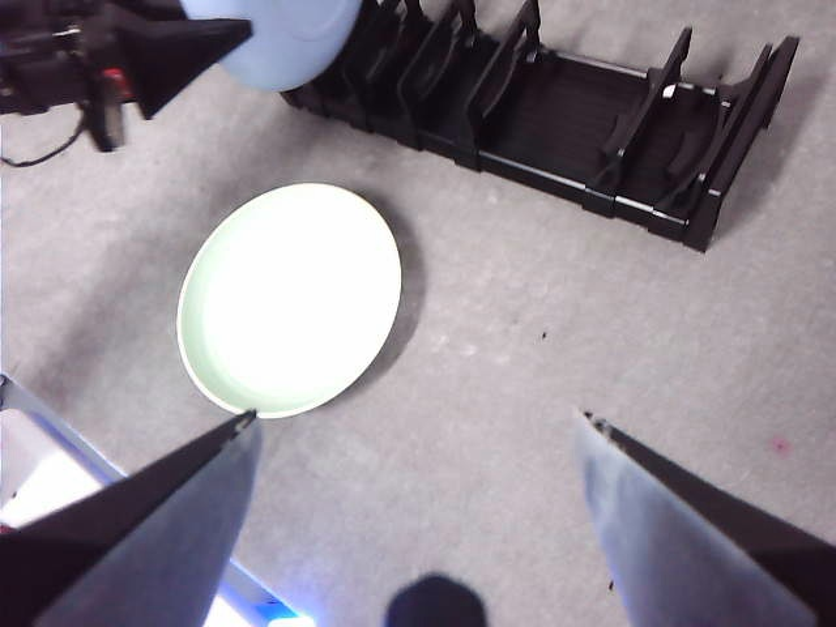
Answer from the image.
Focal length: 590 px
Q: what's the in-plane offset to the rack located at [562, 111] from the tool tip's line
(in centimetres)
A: You point straight at the rack located at [562, 111] after moving 10.7 cm right and 5.1 cm up.
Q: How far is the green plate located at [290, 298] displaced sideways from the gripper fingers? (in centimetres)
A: In the left-right direction, the green plate located at [290, 298] is displaced from the claw by 11.6 cm left.
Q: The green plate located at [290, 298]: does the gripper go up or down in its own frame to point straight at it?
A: In the gripper frame, the vertical direction toward the green plate located at [290, 298] is down.
